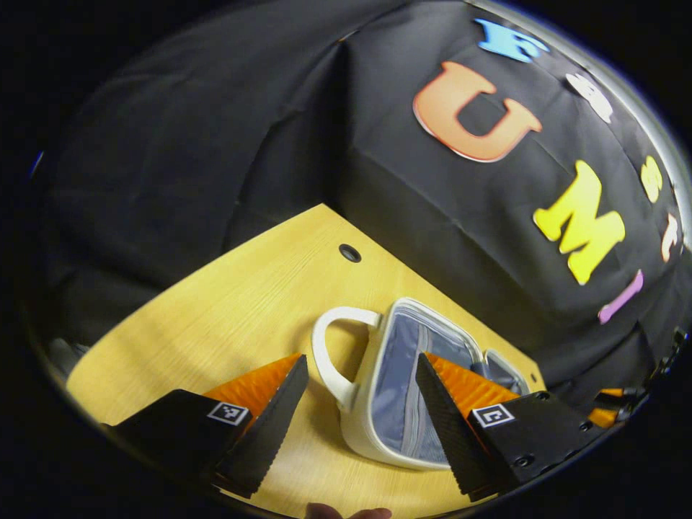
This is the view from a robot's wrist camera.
Measured from the camera, the case seen at column 360, row 432 is 12.3cm away.
The additional distance from the camera to pixel column 257, row 311, beyond the white handle seen at column 322, row 357, is 5.4cm.
The estimated depth of pixel column 257, row 120 from the camera is 43.1cm.
Relative to the camera, pixel column 204, row 398 sits at a depth of 6.7cm.
Along the camera's viewing axis, pixel column 513, row 161 is 40.2cm out.
